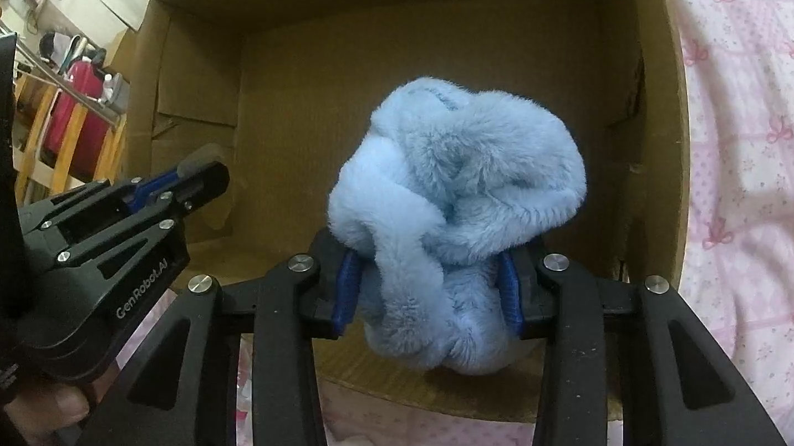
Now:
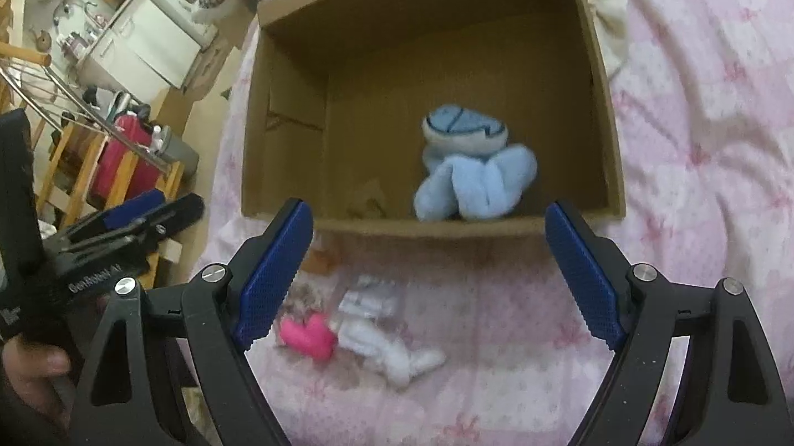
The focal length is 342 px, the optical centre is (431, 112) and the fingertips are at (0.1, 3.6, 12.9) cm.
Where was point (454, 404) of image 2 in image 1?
out of view
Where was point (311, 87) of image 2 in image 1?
[218, 72]
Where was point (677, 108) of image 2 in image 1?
[707, 165]
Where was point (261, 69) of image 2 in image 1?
[147, 51]
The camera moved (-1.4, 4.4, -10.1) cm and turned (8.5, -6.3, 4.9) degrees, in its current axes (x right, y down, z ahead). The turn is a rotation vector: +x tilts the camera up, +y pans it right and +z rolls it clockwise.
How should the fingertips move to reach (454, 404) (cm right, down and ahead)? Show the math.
In image 1: out of view, so can't triangulate
Estimated depth: about 16.8 cm
Right of the camera: about 1.5 cm
Down from the camera: about 19.7 cm
From the fingertips = (right, down, depth) - fingertips = (1.5, 19.7, 16.8) - (0.1, 3.6, 12.9) = (1.4, 16.1, 3.9) cm
Between the fingers? no
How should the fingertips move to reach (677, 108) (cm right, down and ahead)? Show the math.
In image 1: (707, 165)
Lens distortion: too large to triangulate
Estimated depth: about 24.2 cm
Right of the camera: about 21.5 cm
Down from the camera: about -0.4 cm
From the fingertips = (right, down, depth) - fingertips = (21.5, -0.4, 24.2) - (0.1, 3.6, 12.9) = (21.4, -4.0, 11.3) cm
Between the fingers? no
